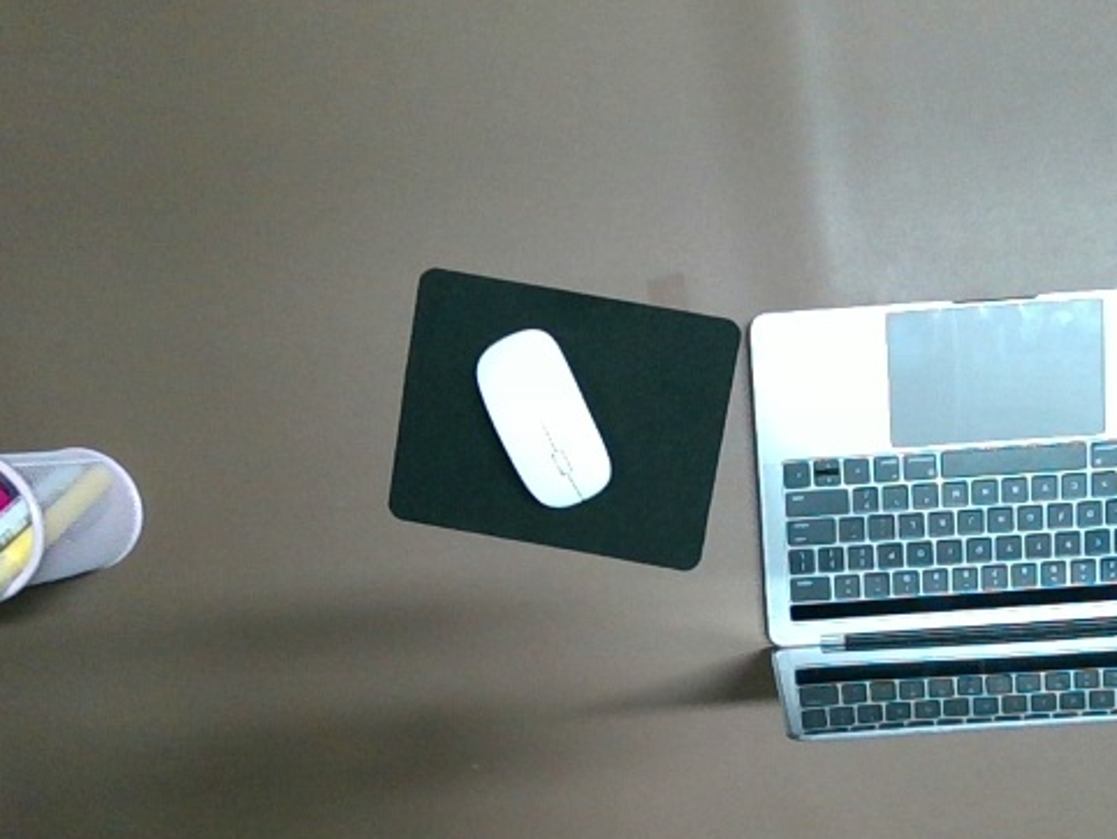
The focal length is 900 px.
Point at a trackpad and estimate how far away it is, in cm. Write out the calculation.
Position in the image: (983, 369)
Edges: (890, 378), (1103, 367)
Size in the image = √((1103 - 890)² + (378 - 367)²) = 213 px
Physical size ≈ 13.2 cm
Distance from the camera = focal length · physical size / size in the image = 900 · 13.2 / 213 = 55.8 cm
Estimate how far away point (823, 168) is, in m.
0.549
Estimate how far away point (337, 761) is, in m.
0.603
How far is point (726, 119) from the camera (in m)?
0.547
